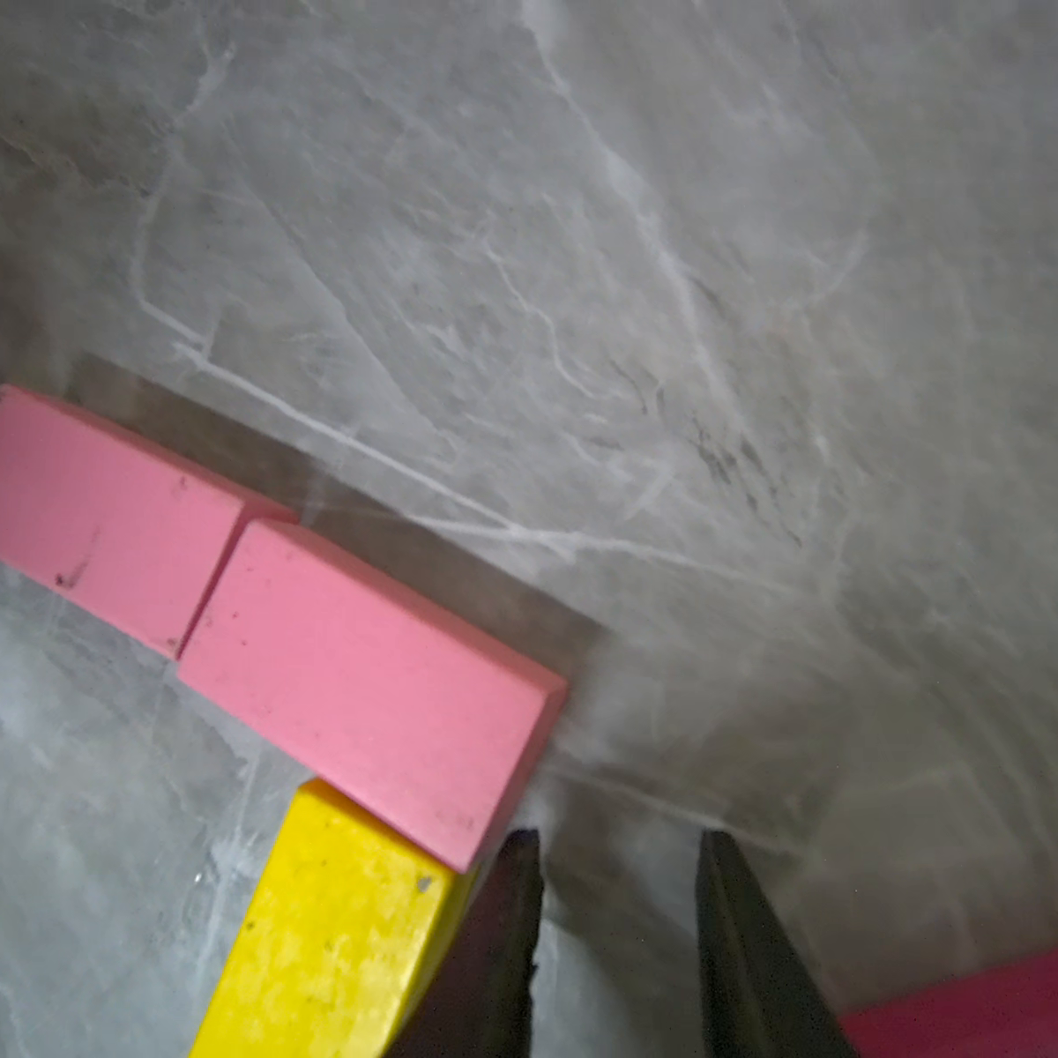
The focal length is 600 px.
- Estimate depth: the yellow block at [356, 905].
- approximately 3.6 inches
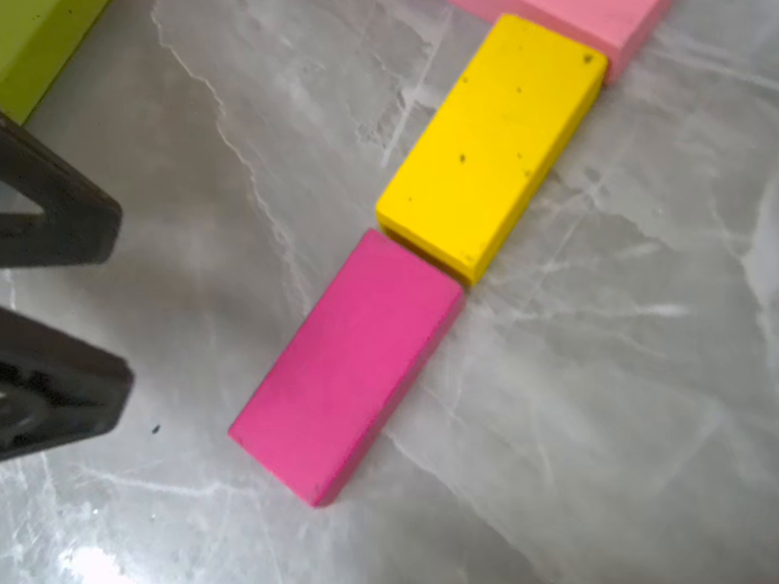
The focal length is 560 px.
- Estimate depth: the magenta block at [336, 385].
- approximately 5.3 inches
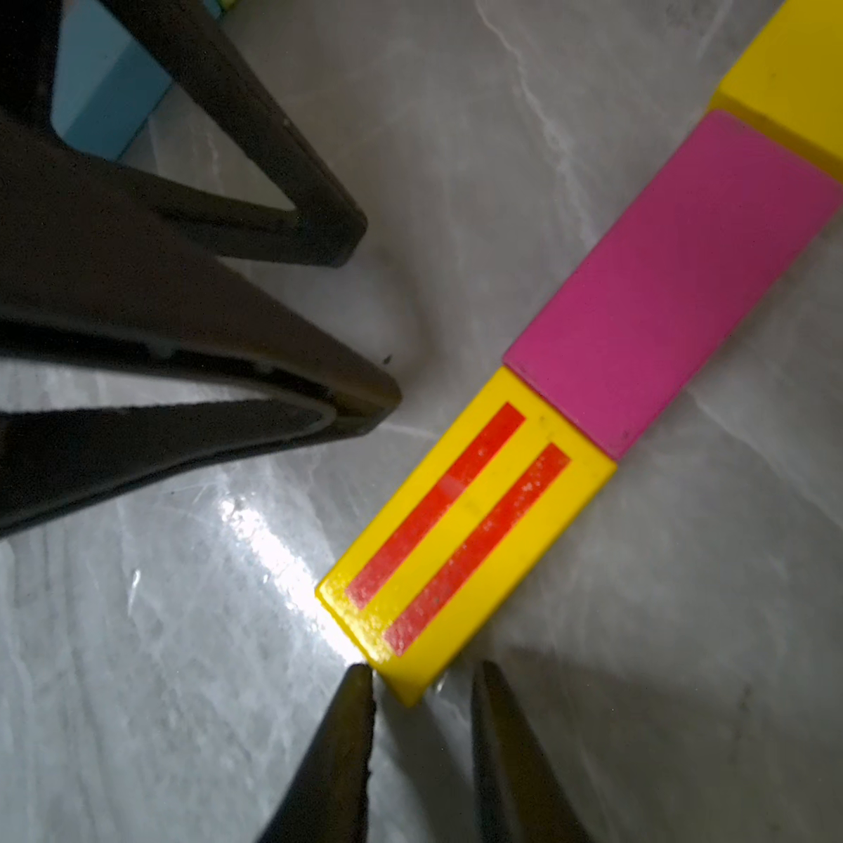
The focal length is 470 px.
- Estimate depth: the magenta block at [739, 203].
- approximately 3.4 inches
